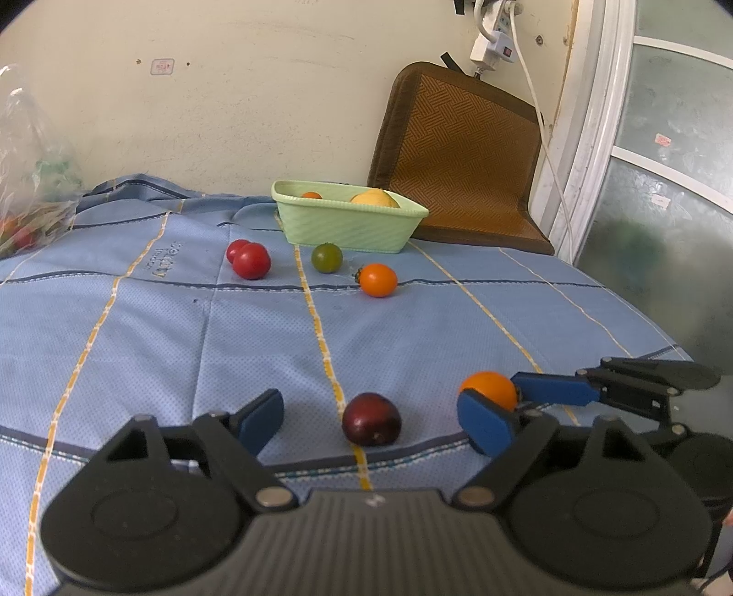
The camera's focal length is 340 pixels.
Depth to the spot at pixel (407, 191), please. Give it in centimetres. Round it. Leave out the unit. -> 53
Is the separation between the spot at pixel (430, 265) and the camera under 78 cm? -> yes
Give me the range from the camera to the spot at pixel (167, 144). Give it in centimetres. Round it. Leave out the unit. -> 37
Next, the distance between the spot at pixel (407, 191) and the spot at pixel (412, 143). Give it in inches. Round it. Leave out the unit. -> 3
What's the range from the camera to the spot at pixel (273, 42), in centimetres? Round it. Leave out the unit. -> 34
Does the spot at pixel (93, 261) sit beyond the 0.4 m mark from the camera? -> no
